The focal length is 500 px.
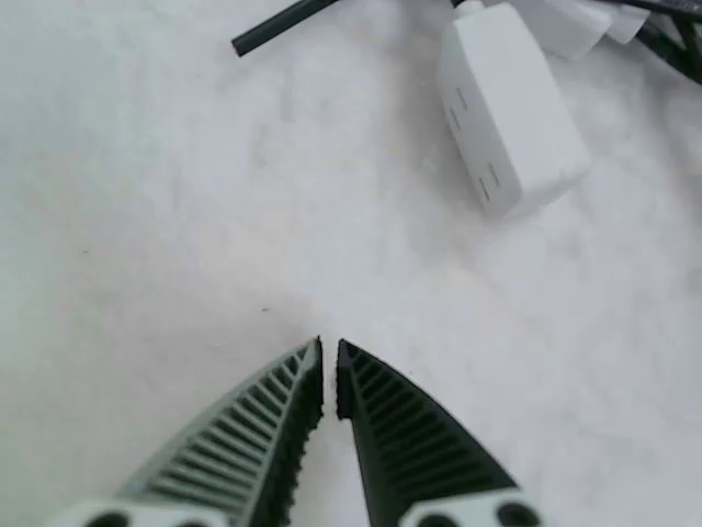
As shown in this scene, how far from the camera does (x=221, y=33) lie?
179mm

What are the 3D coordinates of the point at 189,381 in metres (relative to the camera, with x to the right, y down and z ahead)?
(-0.050, 0.041, 0.165)

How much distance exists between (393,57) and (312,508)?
0.509ft

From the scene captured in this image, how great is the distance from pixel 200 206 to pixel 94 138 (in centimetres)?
4.4

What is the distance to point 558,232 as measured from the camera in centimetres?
17.1

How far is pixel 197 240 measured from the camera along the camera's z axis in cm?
17.1

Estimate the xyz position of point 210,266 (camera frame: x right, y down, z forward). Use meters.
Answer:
(-0.045, 0.003, 0.170)

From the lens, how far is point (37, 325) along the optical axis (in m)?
0.168

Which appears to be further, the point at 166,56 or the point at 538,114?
the point at 166,56

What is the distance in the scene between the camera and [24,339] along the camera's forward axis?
16.7 centimetres

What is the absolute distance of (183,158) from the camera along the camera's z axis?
174 millimetres

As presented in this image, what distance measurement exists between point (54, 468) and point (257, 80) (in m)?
0.144

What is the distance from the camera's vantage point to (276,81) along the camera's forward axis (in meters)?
0.177

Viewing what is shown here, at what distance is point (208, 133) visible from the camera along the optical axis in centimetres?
17.6

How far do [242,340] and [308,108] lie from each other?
0.275 ft

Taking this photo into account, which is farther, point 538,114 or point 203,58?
point 203,58

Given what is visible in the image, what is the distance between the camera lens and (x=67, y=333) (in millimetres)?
167

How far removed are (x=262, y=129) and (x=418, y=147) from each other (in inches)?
2.17

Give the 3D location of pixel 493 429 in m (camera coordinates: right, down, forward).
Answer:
(0.050, 0.057, 0.166)

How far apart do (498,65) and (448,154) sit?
0.036 meters
